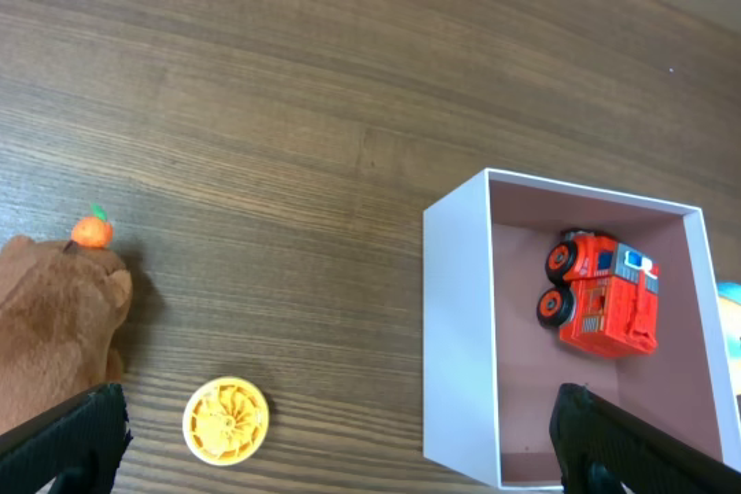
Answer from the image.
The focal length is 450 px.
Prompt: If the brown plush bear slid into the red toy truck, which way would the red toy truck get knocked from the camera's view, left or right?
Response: Right

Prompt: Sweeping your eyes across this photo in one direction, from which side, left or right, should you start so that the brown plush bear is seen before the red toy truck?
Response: Left

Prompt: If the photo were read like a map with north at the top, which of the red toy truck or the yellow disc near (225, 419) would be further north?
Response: The red toy truck

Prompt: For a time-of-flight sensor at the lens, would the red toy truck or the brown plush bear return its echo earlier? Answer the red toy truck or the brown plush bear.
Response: The brown plush bear

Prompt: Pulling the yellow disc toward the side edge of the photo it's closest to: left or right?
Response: Left

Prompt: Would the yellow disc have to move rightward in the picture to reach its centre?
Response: Yes

